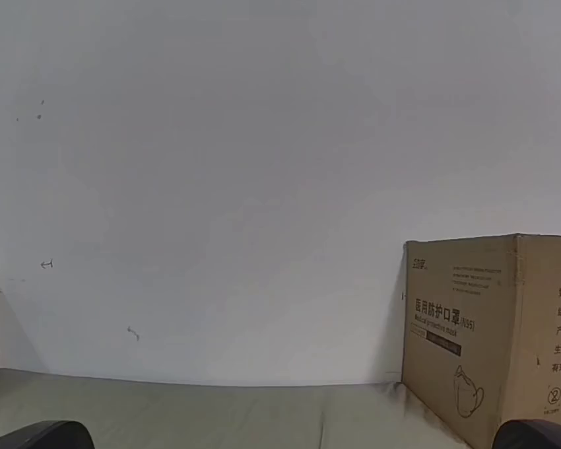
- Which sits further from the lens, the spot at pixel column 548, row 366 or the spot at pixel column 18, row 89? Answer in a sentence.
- Between the spot at pixel column 18, row 89 and the spot at pixel column 548, row 366, the one lying at greater depth is the spot at pixel column 18, row 89.
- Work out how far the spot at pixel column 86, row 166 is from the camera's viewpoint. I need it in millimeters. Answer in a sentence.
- Seen from the camera, the spot at pixel column 86, row 166 lies at a depth of 1189 mm.
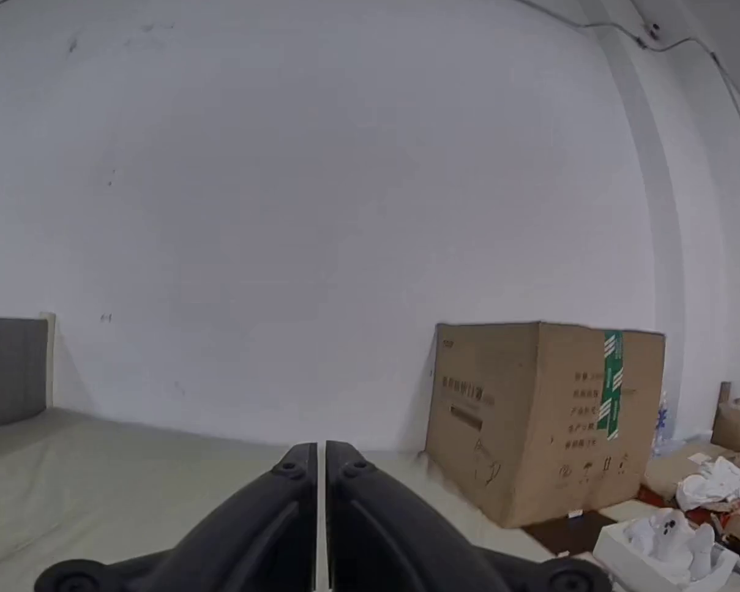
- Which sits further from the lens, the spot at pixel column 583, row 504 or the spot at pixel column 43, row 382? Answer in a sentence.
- Between the spot at pixel column 43, row 382 and the spot at pixel column 583, row 504, the one lying at greater depth is the spot at pixel column 43, row 382.
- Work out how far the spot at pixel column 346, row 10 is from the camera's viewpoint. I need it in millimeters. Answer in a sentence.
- Seen from the camera, the spot at pixel column 346, row 10 lies at a depth of 1373 mm.
